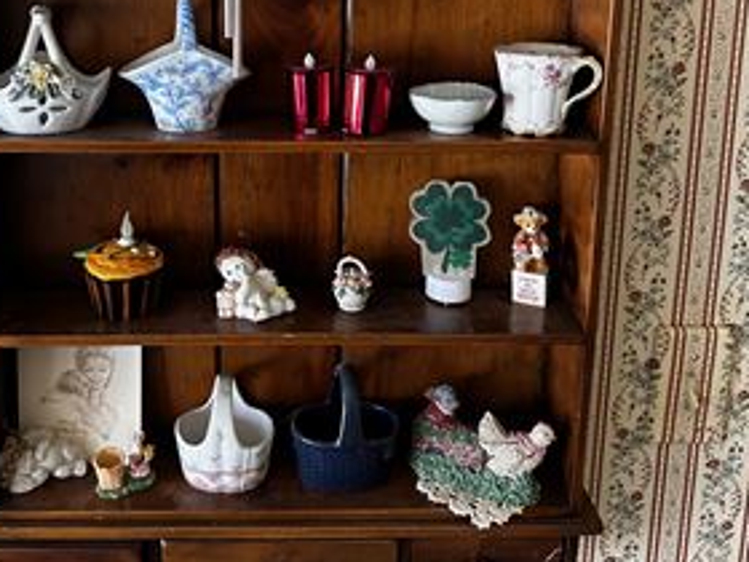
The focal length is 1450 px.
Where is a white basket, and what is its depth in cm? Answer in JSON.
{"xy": [41, 86], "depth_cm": 115.9}
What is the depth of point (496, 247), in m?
1.29
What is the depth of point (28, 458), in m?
1.25
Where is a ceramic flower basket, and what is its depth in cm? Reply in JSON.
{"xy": [183, 76], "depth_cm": 116.8}
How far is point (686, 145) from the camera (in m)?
1.31
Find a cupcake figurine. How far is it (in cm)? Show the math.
Location: (124, 274)
Opposite edges: (119, 319), (127, 212)
Size in pixels = sqrt((127 - 119)**2 + (319 - 212)**2) = 107 px
True size ~ 9.0 cm
Distance from the camera = focal length * true size / size in pixels = 1450 * 9.0 / 107 = 122.0 cm
